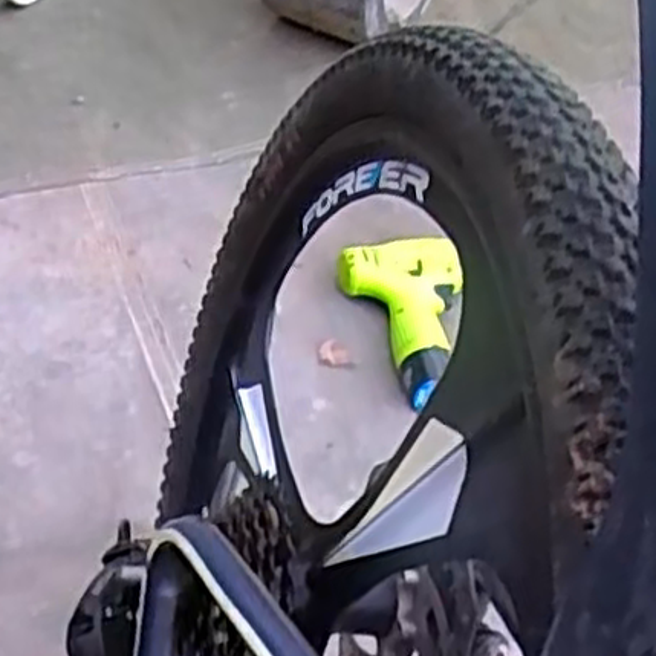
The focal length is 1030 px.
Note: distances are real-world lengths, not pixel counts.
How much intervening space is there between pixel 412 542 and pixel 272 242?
0.257 meters

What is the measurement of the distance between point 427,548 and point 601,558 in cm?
17.2

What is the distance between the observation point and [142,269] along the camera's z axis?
3.259 ft

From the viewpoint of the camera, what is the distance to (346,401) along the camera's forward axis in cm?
89.1

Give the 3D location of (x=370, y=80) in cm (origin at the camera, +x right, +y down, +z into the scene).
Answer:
(2.0, -11.4, 47.0)

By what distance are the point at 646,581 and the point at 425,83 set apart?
24.4cm

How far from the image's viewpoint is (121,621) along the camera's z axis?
0.494 meters

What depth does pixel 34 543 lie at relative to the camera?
78.4cm

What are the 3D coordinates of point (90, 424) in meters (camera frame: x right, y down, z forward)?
(-0.202, 0.082, 0.872)

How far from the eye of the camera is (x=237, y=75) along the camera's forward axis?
3.676 feet

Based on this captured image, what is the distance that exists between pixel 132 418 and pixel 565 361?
0.632m

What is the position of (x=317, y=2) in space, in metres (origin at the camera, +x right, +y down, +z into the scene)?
(-0.011, -0.348, 1.083)

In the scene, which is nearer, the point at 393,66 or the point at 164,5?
the point at 393,66

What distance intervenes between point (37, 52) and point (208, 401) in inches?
25.36

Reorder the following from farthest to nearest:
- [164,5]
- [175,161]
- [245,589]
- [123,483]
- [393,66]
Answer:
[164,5] > [175,161] > [123,483] > [393,66] > [245,589]

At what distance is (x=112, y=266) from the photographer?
0.987 m

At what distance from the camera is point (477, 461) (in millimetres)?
369

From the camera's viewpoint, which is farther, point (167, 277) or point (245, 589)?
point (167, 277)

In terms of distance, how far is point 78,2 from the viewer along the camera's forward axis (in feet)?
3.962

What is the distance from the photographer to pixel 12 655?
2.419 feet

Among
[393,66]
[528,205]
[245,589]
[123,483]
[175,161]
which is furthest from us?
[175,161]

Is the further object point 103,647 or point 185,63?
point 185,63

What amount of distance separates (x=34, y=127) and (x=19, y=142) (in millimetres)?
26
